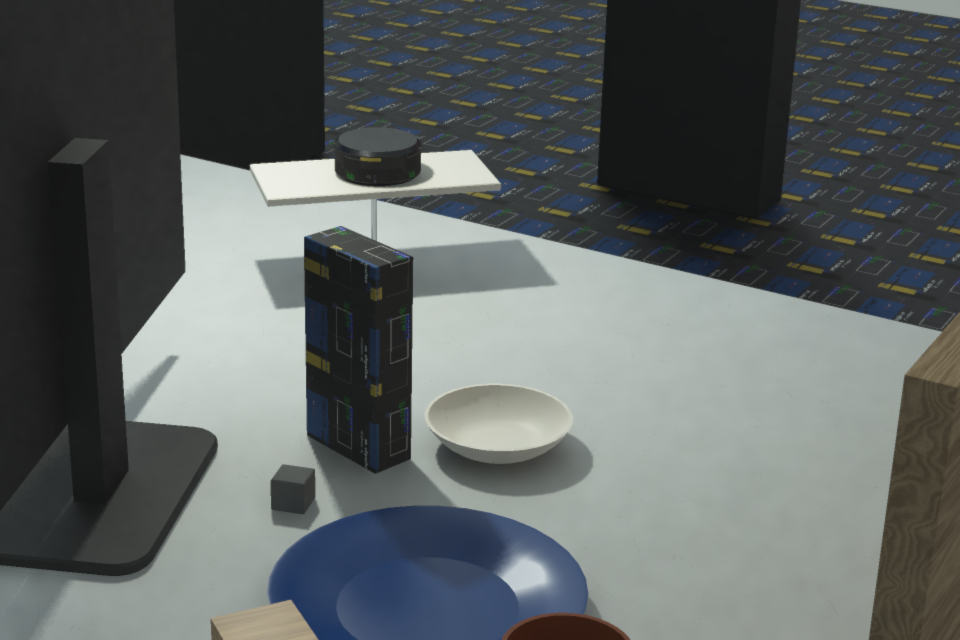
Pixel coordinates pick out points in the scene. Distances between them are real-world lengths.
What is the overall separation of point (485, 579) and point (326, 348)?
254 millimetres

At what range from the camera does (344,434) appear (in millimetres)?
1428

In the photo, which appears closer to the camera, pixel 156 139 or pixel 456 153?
pixel 156 139

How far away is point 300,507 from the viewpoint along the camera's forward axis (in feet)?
4.425

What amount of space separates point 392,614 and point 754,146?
259.0 cm

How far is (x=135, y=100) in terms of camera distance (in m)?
1.416

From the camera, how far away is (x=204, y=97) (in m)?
3.629

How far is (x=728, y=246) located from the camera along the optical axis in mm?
3581

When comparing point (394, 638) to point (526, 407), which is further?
point (526, 407)

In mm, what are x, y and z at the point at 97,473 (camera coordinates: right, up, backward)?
(-286, -115, -1328)

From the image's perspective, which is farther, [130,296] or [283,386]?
[283,386]

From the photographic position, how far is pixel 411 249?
6.099 ft

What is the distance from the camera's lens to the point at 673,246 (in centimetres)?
357.3

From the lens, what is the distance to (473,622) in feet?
3.990

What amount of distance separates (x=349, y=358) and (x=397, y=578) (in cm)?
20.7

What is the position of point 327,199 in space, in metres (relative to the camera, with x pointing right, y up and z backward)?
(-0.145, 0.115, -1.689)

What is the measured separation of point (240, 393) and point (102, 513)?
23.9 centimetres
